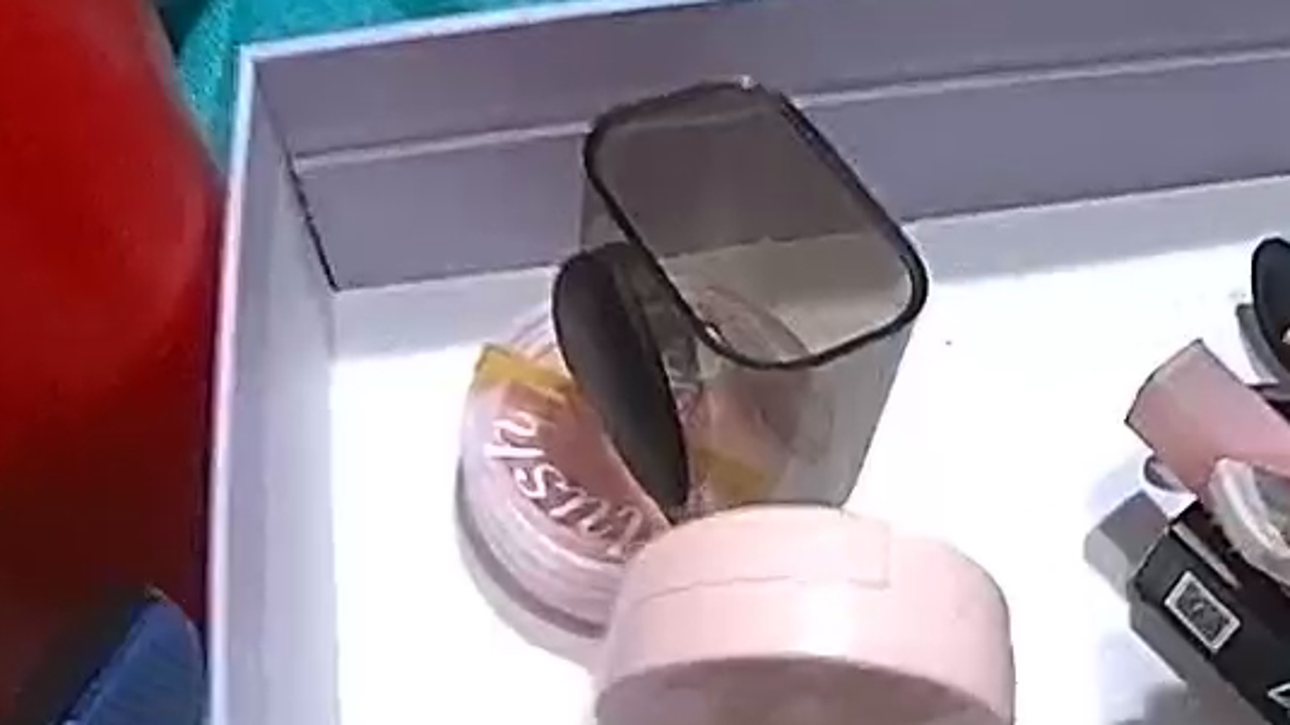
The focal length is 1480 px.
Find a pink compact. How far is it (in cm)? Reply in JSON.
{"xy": [788, 651], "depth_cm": 15.5}
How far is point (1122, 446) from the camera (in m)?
0.221
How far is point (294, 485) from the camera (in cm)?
18.9
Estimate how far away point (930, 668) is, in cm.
15.6
